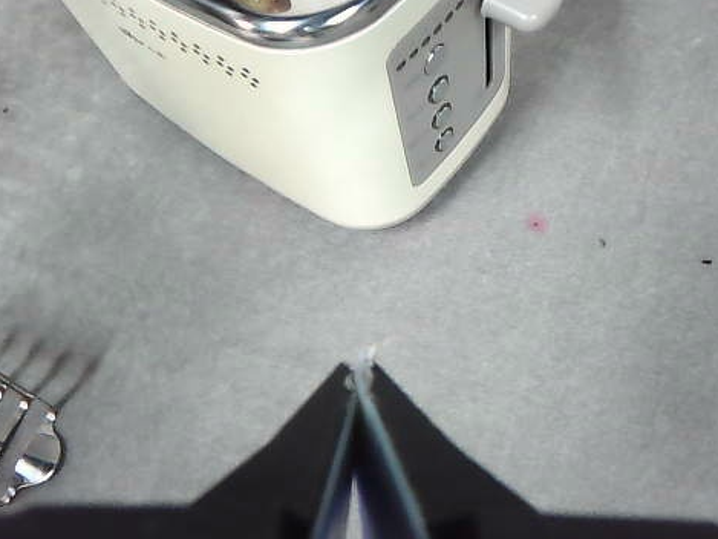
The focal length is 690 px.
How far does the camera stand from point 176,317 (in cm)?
41.4

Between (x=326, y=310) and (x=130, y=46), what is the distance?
0.176 meters

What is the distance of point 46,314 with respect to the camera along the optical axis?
1.410 ft

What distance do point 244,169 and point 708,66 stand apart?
286 millimetres

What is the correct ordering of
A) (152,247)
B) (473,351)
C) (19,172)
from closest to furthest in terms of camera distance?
1. (473,351)
2. (152,247)
3. (19,172)

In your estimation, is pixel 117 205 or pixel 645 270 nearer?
pixel 645 270

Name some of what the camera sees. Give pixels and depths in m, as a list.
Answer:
- grey table (666, 337): 0.358 m

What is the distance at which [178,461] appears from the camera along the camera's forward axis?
38.2cm

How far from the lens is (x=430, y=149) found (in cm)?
34.7

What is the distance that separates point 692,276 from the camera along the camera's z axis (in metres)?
0.367

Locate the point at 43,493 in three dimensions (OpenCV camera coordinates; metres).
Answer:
(-0.173, 0.123, 0.390)

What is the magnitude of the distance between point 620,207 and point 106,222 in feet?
1.037

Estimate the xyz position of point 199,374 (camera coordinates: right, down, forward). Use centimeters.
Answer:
(-9.1, 6.0, 39.8)

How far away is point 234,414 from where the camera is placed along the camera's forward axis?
386mm

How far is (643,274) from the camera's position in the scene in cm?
37.2

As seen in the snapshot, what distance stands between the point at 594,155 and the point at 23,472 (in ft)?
1.220

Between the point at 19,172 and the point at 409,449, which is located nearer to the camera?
the point at 409,449

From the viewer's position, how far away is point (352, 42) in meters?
0.254
